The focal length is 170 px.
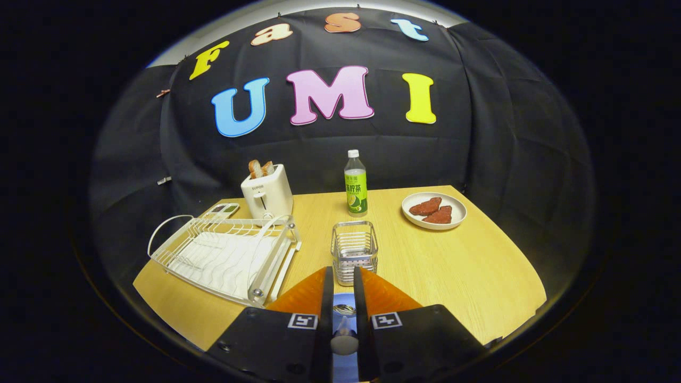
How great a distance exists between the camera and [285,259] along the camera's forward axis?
370mm

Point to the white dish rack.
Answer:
[223,258]

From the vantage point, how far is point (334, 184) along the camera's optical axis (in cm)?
78.2

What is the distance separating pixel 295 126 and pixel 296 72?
30.0 cm

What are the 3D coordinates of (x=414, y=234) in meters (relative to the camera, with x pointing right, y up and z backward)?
(0.177, -0.106, -0.411)

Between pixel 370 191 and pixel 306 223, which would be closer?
pixel 306 223

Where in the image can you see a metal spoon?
(344, 325)

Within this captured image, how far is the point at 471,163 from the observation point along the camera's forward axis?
0.761 meters

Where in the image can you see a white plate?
(434, 211)

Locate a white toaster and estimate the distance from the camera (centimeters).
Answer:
[267, 196], 45.7 centimeters

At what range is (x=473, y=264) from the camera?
27.0 centimetres

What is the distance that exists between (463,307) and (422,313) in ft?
0.826

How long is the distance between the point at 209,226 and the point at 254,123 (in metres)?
0.522

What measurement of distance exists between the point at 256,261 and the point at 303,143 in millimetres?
552

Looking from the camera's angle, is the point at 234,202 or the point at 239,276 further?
the point at 234,202

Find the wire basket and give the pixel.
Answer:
(354,249)

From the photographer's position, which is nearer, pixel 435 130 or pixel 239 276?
pixel 239 276

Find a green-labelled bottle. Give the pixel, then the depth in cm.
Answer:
(356,183), 47.2 cm

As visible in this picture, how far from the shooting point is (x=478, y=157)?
0.705 meters

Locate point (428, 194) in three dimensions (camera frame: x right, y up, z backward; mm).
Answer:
(295, 18, -565)

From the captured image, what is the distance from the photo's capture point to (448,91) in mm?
584

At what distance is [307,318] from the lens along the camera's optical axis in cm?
6.1

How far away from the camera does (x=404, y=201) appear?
53.2cm
